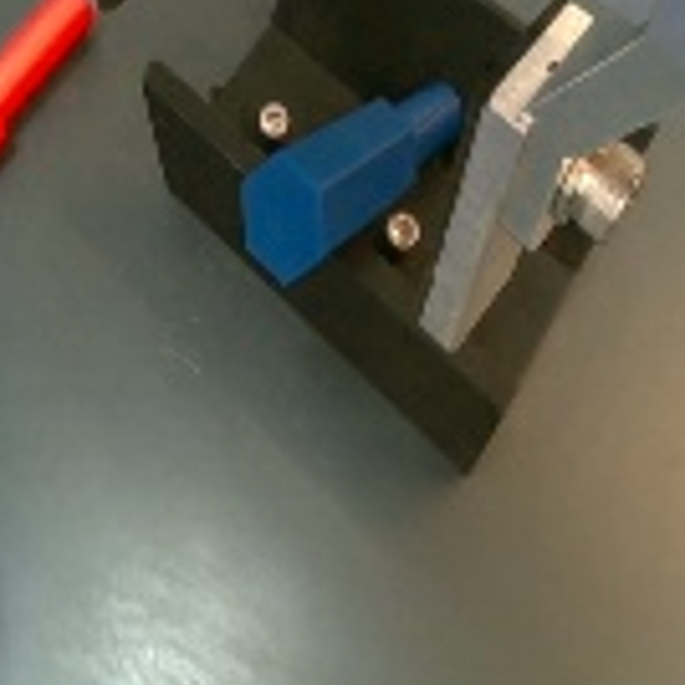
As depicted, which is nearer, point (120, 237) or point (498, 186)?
point (498, 186)

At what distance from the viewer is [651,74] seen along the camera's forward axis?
9.5 centimetres

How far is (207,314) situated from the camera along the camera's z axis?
0.254 meters

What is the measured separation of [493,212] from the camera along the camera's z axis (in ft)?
0.372

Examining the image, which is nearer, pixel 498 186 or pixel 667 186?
pixel 498 186

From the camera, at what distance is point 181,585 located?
232mm

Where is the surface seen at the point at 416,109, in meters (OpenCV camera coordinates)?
(0.021, -0.051, 0.237)

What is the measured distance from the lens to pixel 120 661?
22.5cm

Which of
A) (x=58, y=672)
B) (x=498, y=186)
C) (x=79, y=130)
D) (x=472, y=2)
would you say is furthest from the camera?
(x=79, y=130)

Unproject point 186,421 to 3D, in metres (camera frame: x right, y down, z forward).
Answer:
(-0.048, 0.018, 0.245)

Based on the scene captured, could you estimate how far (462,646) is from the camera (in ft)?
0.761

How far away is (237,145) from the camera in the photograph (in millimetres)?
216

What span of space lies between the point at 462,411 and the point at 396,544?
0.132 feet

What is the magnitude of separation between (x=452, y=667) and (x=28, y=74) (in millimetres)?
195

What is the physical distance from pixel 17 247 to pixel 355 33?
12.5 centimetres

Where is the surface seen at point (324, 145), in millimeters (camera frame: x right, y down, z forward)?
(-4, -34, 185)

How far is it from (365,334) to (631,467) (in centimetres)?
8.4

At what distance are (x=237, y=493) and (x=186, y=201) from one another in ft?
0.244

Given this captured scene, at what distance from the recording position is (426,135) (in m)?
0.237

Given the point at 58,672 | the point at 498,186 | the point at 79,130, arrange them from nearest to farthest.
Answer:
the point at 498,186 < the point at 58,672 < the point at 79,130

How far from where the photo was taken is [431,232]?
25.8 cm

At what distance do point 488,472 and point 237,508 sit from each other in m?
0.074

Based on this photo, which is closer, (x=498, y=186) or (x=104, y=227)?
(x=498, y=186)
